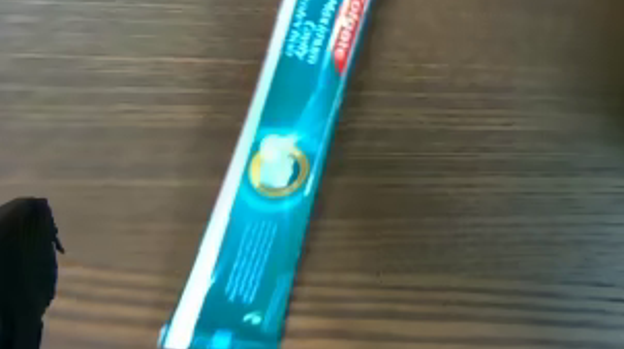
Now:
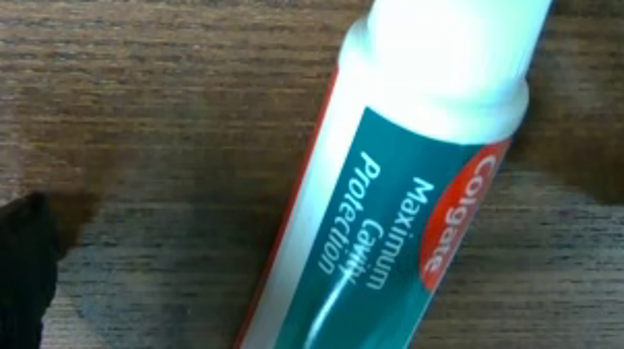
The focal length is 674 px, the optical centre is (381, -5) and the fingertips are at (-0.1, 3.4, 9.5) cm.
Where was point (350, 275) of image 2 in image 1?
[300, 55]
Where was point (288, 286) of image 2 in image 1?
[270, 71]
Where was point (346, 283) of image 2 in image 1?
[297, 61]
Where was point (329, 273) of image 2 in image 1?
[290, 56]
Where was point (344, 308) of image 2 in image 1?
[296, 77]
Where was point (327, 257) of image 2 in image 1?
[289, 46]
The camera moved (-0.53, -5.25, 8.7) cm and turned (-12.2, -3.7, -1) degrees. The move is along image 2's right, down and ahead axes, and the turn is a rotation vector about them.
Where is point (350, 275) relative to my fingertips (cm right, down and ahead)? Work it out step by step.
In image 1: (300, 55)
Lens distortion: small
Without the rotation = (300, 55) rotated by (12.2, 3.7, 1) degrees = (344, -90)
Shift in y = -90 − 275 = -365 px
Pixels from centre = -90 − (-5) = -85 px
Depth = (focal length × move down − pixels from centre × move ahead) / shift = (674 × (-5.25) − (-85) × 8.7) / (-365) = (-3538.5 − (-739.5)) / (-365) = -2799 / (-365) = 7.7 cm
Right of the camera = (x − centre x) × depth / focal length = (350 − 381) × 7.7 / 674 = -0.4 cm
Down from the camera = (y − centre y) × depth / focal length = (275 − (-5)) × 7.7 / 674 = 3.2 cm
From the fingertips = (right, down, depth) − fingertips = (-0.4, 3.2, 7.7) − (-0.1, 3.4, 9.5) = (-0.3, -0.2, -1.8) cm
Would closing now pinch that exact spot? yes
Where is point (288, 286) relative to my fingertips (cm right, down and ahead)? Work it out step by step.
In image 1: (270, 71)
Lens distortion: small
Without the rotation = (270, 71) rotated by (12.2, 3.7, 1) degrees = (314, -75)
Shift in y = -75 − 286 = -361 px
Pixels from centre = -75 − (-5) = -70 px
Depth = (focal length × move down − pixels from centre × move ahead) / shift = (674 × (-5.25) − (-70) × 8.7) / (-361) = (-3538.5 − (-609)) / (-361) = -2929.5 / (-361) = 8.1 cm
Right of the camera = (x − centre x) × depth / focal length = (288 − 381) × 8.1 / 674 = -1.1 cm
Down from the camera = (y − centre y) × depth / focal length = (286 − (-5)) × 8.1 / 674 = 3.5 cm
From the fingertips = (right, down, depth) − fingertips = (-1.1, 3.5, 8.1) − (-0.1, 3.4, 9.5) = (-1.0, 0.1, -1.4) cm
Would closing now pinch that exact spot? yes
